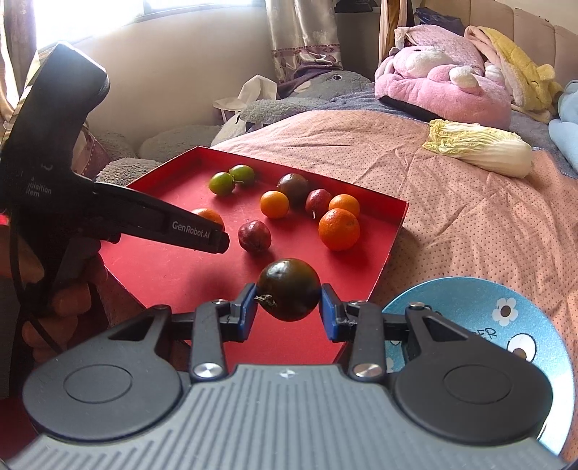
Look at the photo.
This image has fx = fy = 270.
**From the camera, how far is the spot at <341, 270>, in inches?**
10 in, roughly.

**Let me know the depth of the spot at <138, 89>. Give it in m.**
That's 0.97 m.

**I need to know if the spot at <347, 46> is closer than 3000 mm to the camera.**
yes

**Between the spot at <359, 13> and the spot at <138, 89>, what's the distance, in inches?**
63 in

